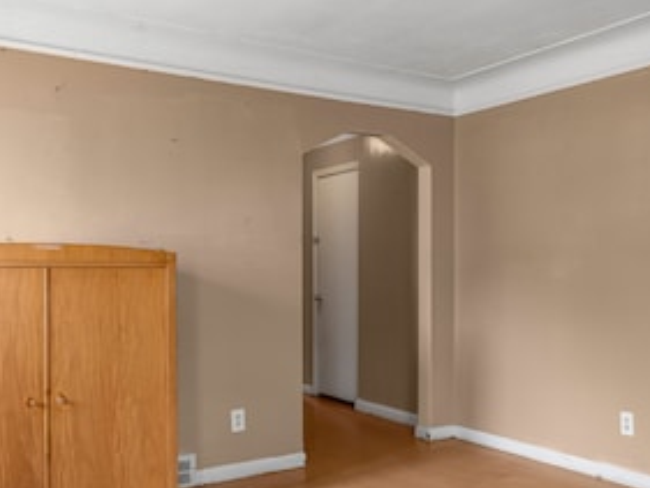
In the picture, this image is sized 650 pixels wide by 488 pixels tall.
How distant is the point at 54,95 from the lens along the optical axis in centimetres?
387

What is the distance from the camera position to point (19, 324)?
127 inches

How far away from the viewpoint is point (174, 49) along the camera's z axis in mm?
4160

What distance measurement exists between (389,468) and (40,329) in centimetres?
222

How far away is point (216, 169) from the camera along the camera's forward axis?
4308 mm

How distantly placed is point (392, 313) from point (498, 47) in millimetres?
2439

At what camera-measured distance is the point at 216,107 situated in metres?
4.33

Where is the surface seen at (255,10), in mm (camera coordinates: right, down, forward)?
(-323, -1129, 3771)

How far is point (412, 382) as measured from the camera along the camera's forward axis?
5.71 m

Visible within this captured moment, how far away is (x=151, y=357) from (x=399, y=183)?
2.98 meters

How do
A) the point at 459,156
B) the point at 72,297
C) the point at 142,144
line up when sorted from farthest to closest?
the point at 459,156, the point at 142,144, the point at 72,297

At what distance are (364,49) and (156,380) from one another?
2205 millimetres

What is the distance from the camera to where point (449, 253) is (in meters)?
5.20

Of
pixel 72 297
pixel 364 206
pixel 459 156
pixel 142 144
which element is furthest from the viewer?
pixel 364 206

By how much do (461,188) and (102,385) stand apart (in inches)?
112

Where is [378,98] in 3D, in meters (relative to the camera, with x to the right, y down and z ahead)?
(0.36, -0.93, 4.89)

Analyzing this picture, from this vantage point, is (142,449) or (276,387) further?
(276,387)

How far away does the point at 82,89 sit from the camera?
394cm

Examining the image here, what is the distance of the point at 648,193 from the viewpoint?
154 inches

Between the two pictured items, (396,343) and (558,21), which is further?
(396,343)

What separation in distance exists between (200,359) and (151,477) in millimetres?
864

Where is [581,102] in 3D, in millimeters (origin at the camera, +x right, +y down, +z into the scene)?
(1513, -820, 4314)
